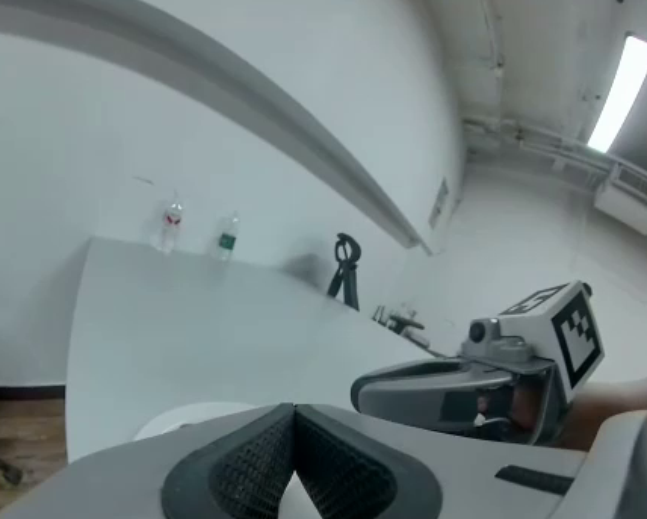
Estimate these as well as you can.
does pixel (213, 312) sit closer to the lens than pixel (114, 422) does
Answer yes or no. No.
Measure the straight-line distance from pixel (454, 292) to pixel (179, 388). Use cm. Just the number. 332.5
From where the camera stands, is pixel (216, 155) or pixel (454, 292) closer? pixel (216, 155)
Pick the farther one: pixel (232, 295) or pixel (179, 388). pixel (232, 295)
Looking at this photo, what's the depth of pixel (183, 156) in cm? Just the number. 73.0
Give me the direct distance from pixel (114, 422) to pixel (183, 156). Use cm. Just the number. 87.2
